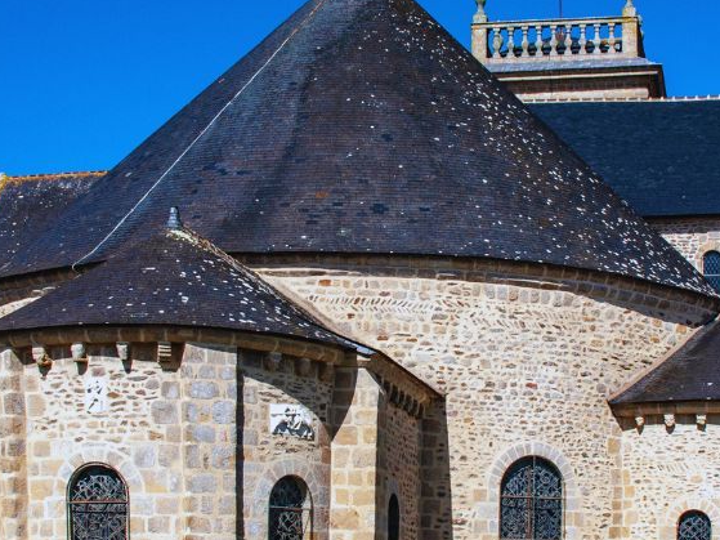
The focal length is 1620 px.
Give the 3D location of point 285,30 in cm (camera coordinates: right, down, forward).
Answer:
(-116, -371, 2518)

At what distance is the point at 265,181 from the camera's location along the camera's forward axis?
2131 cm

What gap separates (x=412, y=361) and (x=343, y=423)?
2927 millimetres

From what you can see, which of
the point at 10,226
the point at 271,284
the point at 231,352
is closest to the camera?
the point at 231,352

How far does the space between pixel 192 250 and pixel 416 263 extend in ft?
10.7

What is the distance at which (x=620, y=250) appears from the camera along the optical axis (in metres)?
22.4

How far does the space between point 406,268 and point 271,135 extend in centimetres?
305

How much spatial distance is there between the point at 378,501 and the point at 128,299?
3610mm

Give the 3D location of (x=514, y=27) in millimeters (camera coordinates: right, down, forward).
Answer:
(4059, -6359, 42646)

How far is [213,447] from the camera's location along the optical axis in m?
16.7

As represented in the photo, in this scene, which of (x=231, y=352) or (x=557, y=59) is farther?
(x=557, y=59)

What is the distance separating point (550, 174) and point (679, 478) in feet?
15.4

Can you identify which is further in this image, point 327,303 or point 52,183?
point 52,183

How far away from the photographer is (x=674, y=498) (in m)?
21.7

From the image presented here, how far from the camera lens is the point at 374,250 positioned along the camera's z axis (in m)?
20.2

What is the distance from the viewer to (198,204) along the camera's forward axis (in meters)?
21.1

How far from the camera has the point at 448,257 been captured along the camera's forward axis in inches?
808

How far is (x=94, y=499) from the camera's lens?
16.8 metres

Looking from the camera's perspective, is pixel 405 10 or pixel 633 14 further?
pixel 633 14

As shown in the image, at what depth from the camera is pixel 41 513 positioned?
55.2ft

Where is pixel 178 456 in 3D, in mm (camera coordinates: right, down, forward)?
(-1856, 1909, 16591)

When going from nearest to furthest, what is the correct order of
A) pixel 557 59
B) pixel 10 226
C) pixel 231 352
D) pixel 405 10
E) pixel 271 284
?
1. pixel 231 352
2. pixel 271 284
3. pixel 405 10
4. pixel 10 226
5. pixel 557 59

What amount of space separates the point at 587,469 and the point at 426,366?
9.26 feet
